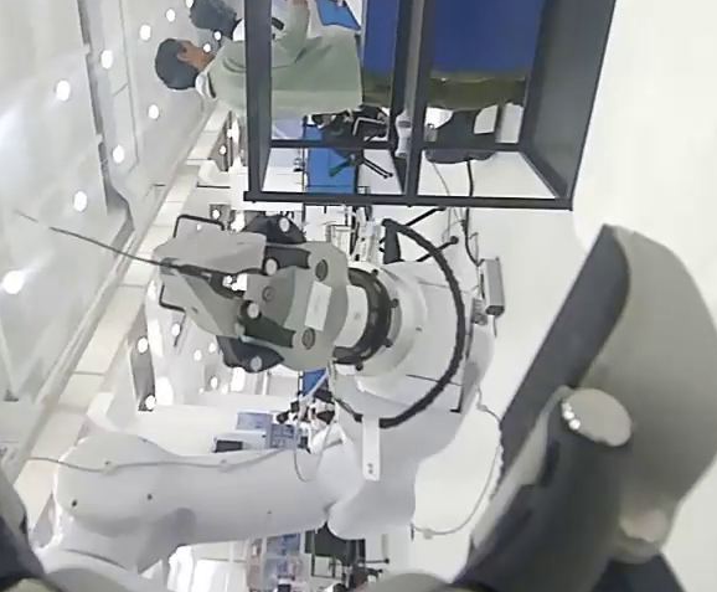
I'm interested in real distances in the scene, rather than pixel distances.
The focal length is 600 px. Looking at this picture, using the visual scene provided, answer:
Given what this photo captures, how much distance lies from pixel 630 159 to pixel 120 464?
0.56 metres

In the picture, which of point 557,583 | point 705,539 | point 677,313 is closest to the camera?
point 557,583

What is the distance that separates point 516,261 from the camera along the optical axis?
2867 mm

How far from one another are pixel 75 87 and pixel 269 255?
6.37 meters

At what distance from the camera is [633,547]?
86 millimetres

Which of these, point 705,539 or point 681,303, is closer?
point 681,303

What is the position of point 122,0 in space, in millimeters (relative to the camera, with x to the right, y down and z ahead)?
(-2463, -3238, 5898)

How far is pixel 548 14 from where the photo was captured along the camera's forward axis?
60.67 inches

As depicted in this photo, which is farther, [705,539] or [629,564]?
[705,539]

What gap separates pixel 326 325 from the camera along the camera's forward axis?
1.132 ft

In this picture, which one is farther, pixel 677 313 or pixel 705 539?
pixel 705 539

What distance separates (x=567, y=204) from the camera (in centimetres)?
141.7

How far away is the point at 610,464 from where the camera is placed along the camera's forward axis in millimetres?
83

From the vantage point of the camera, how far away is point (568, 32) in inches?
56.51

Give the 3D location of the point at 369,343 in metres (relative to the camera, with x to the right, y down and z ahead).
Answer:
(0.010, 0.028, 0.381)

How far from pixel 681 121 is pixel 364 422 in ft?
1.11

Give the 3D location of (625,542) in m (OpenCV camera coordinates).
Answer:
(0.034, 0.031, 0.086)

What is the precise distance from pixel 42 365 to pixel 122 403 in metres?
0.86

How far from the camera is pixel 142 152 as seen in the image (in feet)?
21.16

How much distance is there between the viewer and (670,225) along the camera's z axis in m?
0.52

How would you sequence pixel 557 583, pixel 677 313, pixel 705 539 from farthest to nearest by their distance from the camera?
pixel 705 539, pixel 677 313, pixel 557 583

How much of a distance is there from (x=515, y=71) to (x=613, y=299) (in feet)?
5.47

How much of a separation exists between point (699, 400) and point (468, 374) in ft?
1.23
